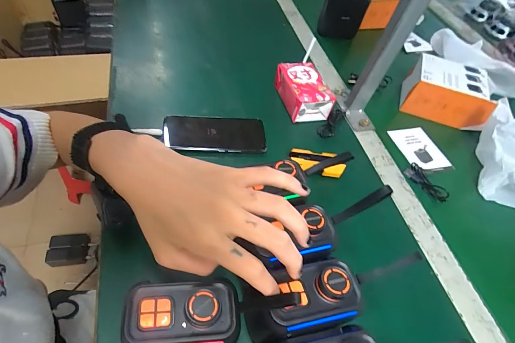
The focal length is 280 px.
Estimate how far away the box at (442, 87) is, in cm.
49.9
